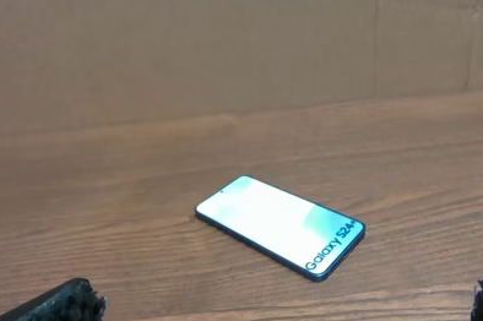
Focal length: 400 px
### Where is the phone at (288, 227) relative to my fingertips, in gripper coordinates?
0.2 centimetres to the left / 13.9 centimetres down / 22.3 centimetres forward

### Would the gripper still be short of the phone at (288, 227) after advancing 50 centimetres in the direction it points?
nope

